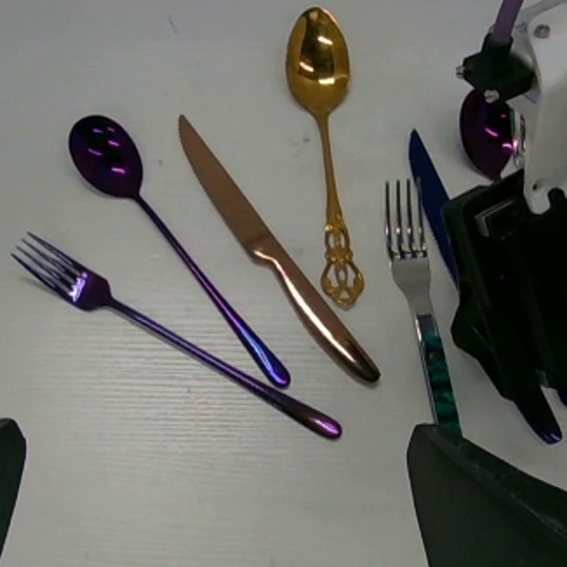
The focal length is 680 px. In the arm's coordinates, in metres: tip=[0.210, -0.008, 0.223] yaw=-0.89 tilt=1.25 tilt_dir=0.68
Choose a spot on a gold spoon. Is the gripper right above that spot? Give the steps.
Gold spoon: pixel (319, 70)
Going straight down, the gripper lands at: (229, 541)
Gap right in the picture ≈ 0.056 m
Gap up in the picture ≈ 0.290 m
Picture right, in the arm's axes = (cos(yaw), sin(yaw)) = (cos(-0.89), sin(-0.89)) = (0.629, -0.777)
Picture up, in the arm's axes = (-sin(yaw), cos(yaw)) = (0.777, 0.629)
Move = gap right × picture right + gap up × picture up = 0.056 × (0.629, -0.777) + 0.290 × (0.777, 0.629) = (0.261, 0.139) m
Target = tip + move = (0.210, -0.008) + (0.261, 0.139) = (0.471, 0.131) m
Length of the move = √(0.261² + 0.139²) = 0.296 m
Lined up (within 0.02 m)? 0.296 ≥ 0.02, so no
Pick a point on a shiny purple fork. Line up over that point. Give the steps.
Shiny purple fork: pixel (75, 282)
Going straight down, the gripper lands at: (229, 541)
Gap right in the picture ≈ -0.091 m
Gap up in the picture ≈ 0.146 m
Picture right, in the arm's axes = (cos(yaw), sin(yaw)) = (cos(-0.89), sin(-0.89)) = (0.629, -0.777)
Picture up, in the arm's axes = (-sin(yaw), cos(yaw)) = (0.777, 0.629)
Move = gap right × picture right + gap up × picture up = -0.091 × (0.629, -0.777) + 0.146 × (0.777, 0.629) = (0.056, 0.163) m
Target = tip + move = (0.210, -0.008) + (0.056, 0.163) = (0.266, 0.155) m
Length of the move = √(0.056² + 0.163²) = 0.172 m
Lined up already (within 0.02 m)? 0.172 ≥ 0.02, so no
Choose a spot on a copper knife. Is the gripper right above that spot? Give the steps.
Copper knife: pixel (218, 183)
Going straight down, the gripper lands at: (229, 541)
Gap right in the picture ≈ -0.009 m
Gap up in the picture ≈ 0.217 m
Picture right, in the arm's axes = (cos(yaw), sin(yaw)) = (cos(-0.89), sin(-0.89)) = (0.629, -0.777)
Picture up, in the arm's axes = (-sin(yaw), cos(yaw)) = (0.777, 0.629)
Move = gap right × picture right + gap up × picture up = -0.009 × (0.629, -0.777) + 0.217 × (0.777, 0.629) = (0.163, 0.143) m
Target = tip + move = (0.210, -0.008) + (0.163, 0.143) = (0.373, 0.135) m
Length of the move = √(0.163² + 0.143²) = 0.217 m
Lined up (within 0.02 m)? 0.217 ≥ 0.02, so no
